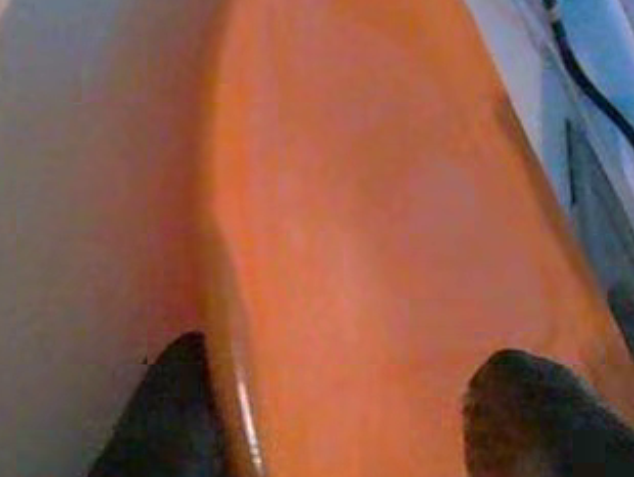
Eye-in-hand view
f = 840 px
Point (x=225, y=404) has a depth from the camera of 8.0cm.
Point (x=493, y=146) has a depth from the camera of 24.3cm.
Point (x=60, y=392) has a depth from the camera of 9.4cm.
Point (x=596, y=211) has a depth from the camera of 39.3cm.
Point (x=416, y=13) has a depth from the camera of 21.8cm.
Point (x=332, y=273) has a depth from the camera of 14.4cm.
